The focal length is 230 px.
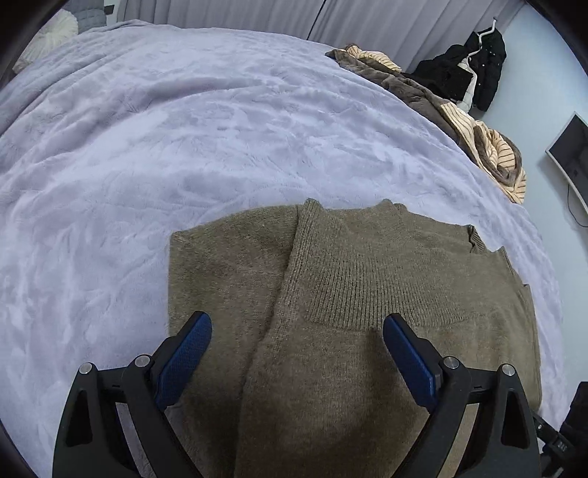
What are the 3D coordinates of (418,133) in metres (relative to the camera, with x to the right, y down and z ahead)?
(0.238, -0.228, 0.350)

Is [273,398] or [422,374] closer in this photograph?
[422,374]

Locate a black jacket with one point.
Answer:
[488,76]

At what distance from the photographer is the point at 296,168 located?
18.7 cm

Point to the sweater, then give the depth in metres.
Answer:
(367, 294), 0.137 metres

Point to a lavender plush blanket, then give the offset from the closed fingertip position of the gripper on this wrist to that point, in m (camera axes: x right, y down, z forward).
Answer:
(183, 128), offset (-0.107, -0.152, 0.045)

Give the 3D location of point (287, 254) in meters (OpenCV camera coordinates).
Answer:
(-0.005, 0.002, 0.139)

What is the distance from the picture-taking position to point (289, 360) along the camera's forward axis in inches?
4.13

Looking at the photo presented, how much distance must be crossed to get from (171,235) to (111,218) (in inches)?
2.20

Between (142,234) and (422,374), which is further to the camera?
(142,234)

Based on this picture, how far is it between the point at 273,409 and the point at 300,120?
0.270 metres

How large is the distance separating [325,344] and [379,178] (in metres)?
0.181

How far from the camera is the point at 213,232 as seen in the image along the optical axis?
129mm

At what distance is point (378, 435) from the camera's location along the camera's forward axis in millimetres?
85

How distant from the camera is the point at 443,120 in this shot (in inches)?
16.47

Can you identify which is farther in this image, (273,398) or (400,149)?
(400,149)

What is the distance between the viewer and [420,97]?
444 mm

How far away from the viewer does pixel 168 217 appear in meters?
0.132

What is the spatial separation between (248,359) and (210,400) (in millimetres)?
29

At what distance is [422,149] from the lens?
29.8 cm
